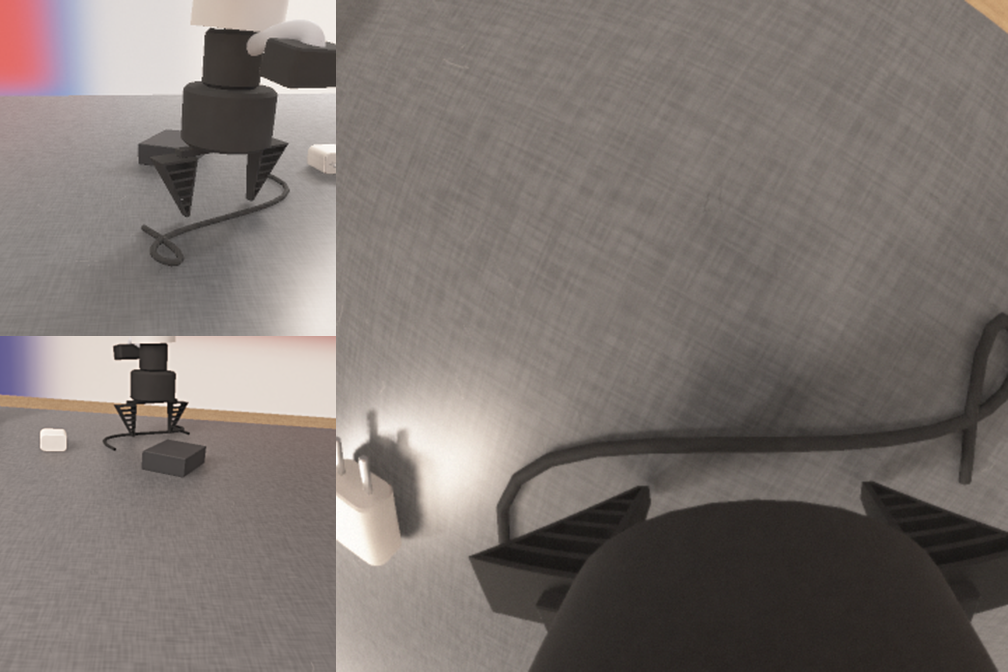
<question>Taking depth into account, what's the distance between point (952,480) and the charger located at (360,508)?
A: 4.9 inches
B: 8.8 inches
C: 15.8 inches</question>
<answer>B</answer>
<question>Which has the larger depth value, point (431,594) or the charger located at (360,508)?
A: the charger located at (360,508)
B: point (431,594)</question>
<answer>B</answer>
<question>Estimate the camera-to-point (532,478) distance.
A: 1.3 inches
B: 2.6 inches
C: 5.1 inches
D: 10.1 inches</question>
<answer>C</answer>
